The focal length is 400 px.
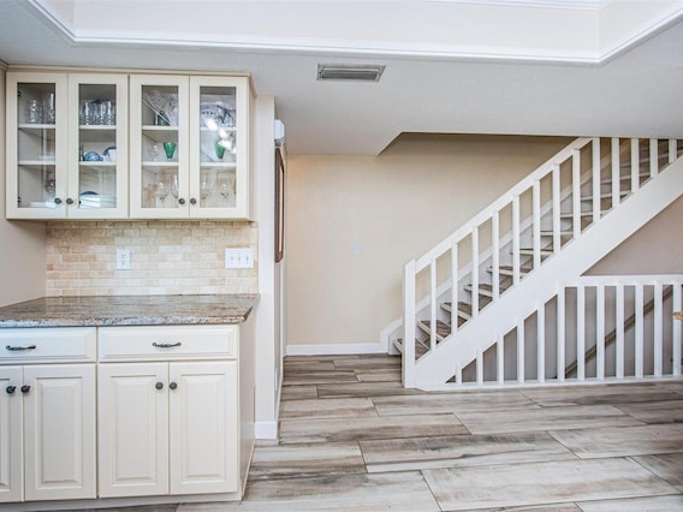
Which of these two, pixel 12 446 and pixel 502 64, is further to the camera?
pixel 502 64

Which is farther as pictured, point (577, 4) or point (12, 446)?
point (577, 4)

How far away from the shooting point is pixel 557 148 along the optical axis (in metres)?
4.35

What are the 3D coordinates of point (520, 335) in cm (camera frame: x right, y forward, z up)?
(144, 329, -65)

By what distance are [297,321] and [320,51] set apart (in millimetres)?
2850

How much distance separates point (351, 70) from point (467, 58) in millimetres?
558

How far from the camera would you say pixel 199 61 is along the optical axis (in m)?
1.96

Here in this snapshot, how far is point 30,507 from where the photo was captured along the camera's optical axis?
1.69 metres

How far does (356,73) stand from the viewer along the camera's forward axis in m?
2.09

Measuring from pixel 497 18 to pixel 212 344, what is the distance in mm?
1994

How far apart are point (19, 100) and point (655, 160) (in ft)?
15.1

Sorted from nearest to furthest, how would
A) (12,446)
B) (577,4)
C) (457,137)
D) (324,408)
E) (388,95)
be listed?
(12,446), (577,4), (388,95), (324,408), (457,137)

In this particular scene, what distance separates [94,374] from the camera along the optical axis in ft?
5.46

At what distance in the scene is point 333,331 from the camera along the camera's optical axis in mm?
4202

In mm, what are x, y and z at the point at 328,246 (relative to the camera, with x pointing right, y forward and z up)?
(-135, 4170, 93)

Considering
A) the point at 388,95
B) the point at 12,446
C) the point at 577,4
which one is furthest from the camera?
the point at 388,95

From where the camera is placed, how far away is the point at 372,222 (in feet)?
13.8

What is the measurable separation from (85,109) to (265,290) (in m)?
1.33

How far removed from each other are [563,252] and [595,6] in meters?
1.97

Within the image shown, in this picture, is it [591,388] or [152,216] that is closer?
[152,216]

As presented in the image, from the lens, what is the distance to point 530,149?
4307 mm

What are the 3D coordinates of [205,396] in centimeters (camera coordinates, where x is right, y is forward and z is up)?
(-59, 172, -60)

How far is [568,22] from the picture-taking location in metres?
1.96
